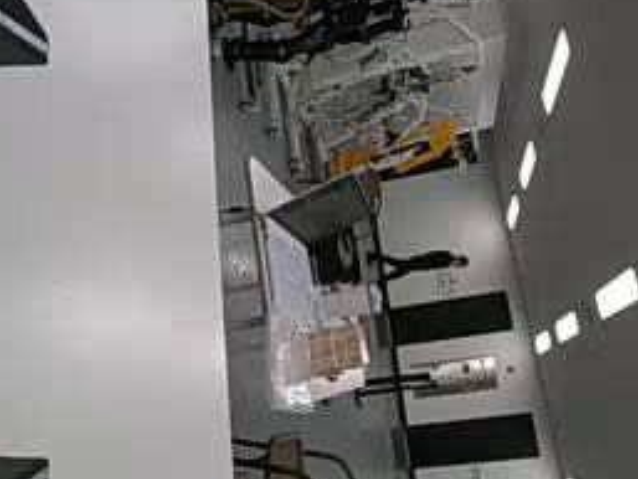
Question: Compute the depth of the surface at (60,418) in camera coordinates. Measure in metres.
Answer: 0.35 m.

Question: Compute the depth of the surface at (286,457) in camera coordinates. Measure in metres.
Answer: 1.93 m.

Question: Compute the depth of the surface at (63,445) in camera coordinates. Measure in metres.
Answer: 0.35 m.

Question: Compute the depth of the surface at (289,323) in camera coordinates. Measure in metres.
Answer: 1.27 m.

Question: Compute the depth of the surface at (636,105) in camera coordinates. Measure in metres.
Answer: 4.10 m.

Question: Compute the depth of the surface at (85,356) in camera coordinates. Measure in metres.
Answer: 0.39 m.

